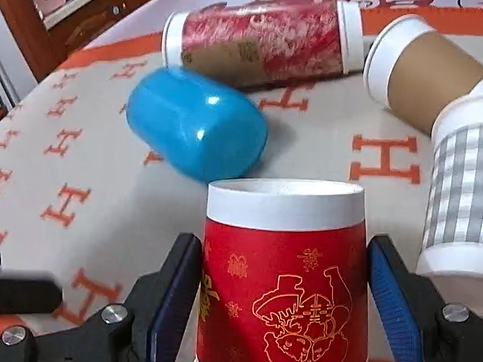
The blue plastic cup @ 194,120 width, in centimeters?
6.5

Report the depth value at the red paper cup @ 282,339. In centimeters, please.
9.3

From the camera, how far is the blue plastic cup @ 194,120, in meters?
0.225

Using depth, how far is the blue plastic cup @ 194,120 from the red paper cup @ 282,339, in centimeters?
16.2

